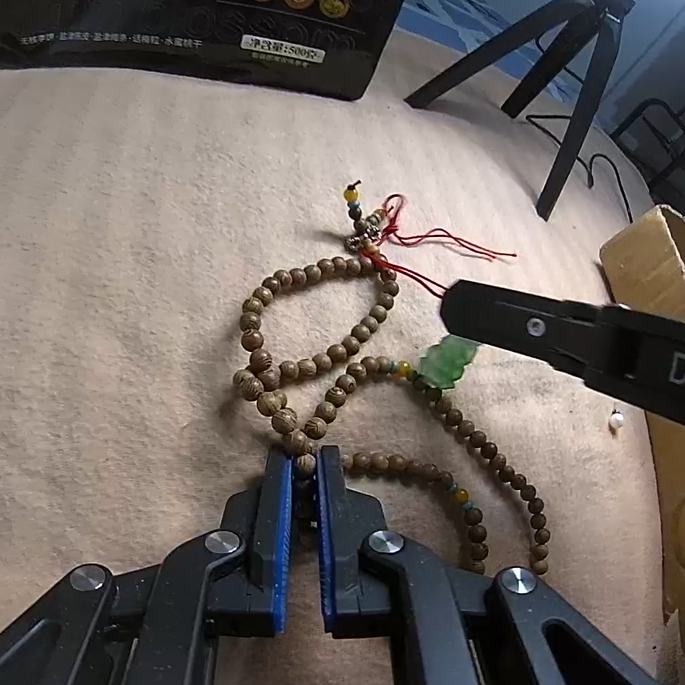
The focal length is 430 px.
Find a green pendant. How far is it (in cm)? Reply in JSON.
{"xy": [444, 362], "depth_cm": 14.3}
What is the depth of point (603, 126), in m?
1.550
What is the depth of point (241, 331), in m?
0.145
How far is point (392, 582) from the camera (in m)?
0.071
